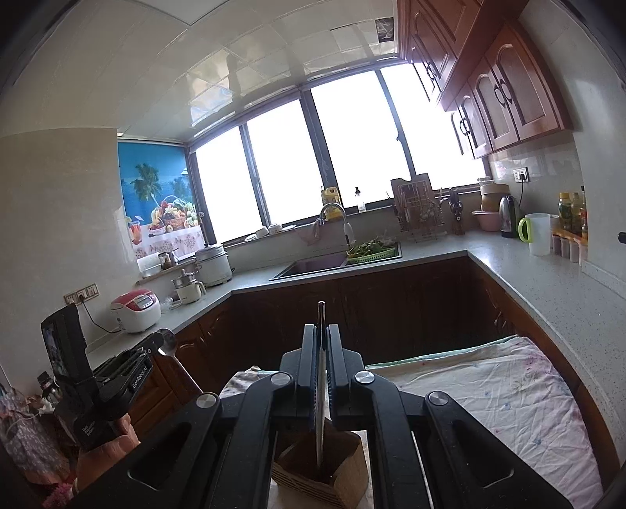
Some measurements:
From where the picture was taken, the spot at (278, 400) is about 0.07 m away.
Between the spot at (332, 145) and the spot at (123, 305), the nearer to the camera turns out to be the spot at (123, 305).
Judging by eye, the spot at (508, 266) is 0.69 m from the camera.
The camera sees the spot at (167, 269) at a depth of 1.60 m.
Judging by eye, the spot at (257, 229) is 2.17 m from the camera.
The straight-line distance between the spot at (234, 227) and the spot at (167, 269) is 0.83 m.
